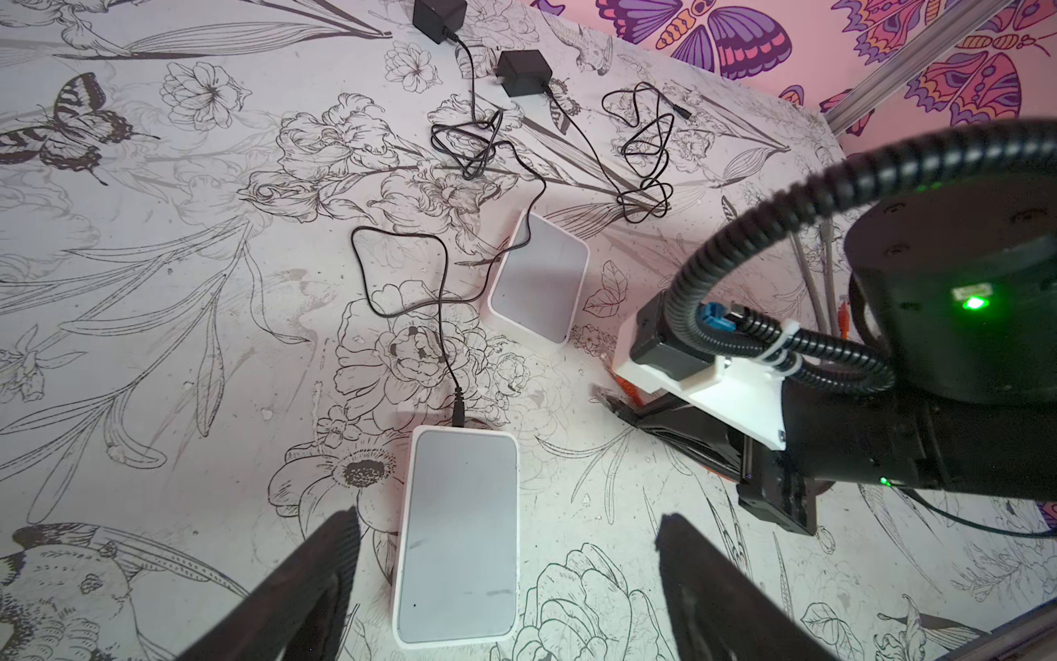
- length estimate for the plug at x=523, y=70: 5.9 cm
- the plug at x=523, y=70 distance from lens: 38.4 cm
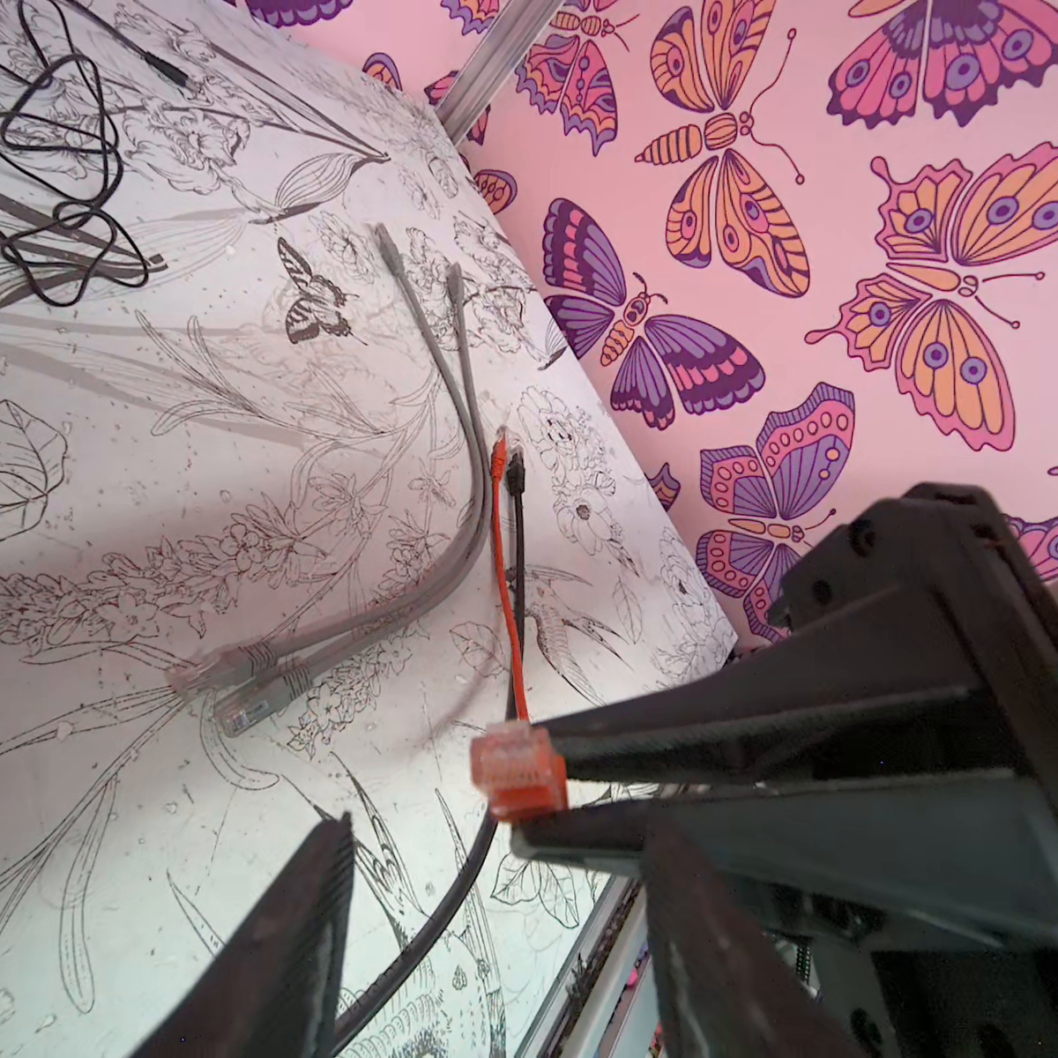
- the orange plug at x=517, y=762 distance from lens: 9.5 cm
